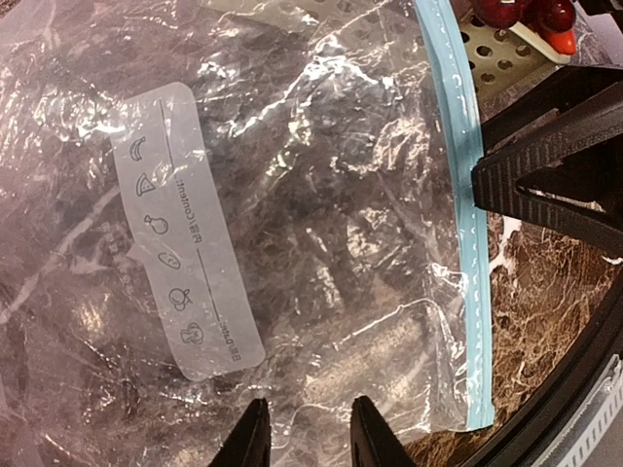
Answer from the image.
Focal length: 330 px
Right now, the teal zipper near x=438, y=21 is 15 cm from the gripper tips.
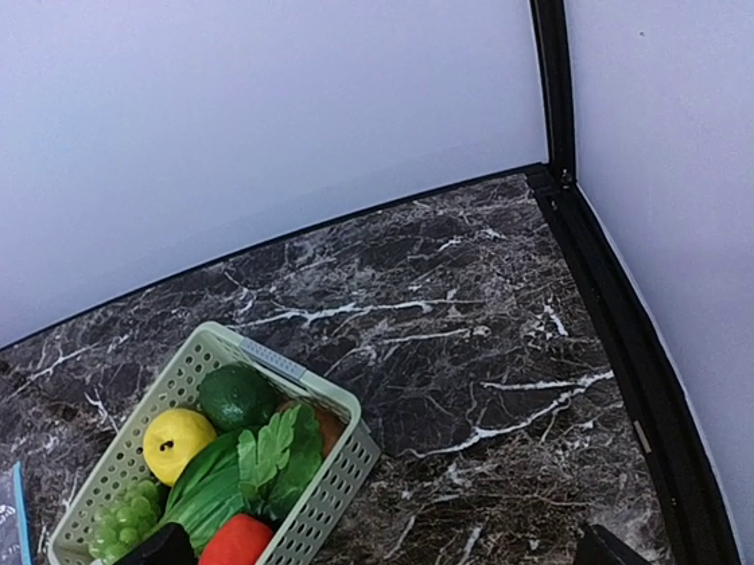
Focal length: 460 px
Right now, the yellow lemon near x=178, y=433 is 34 cm from the gripper tips.
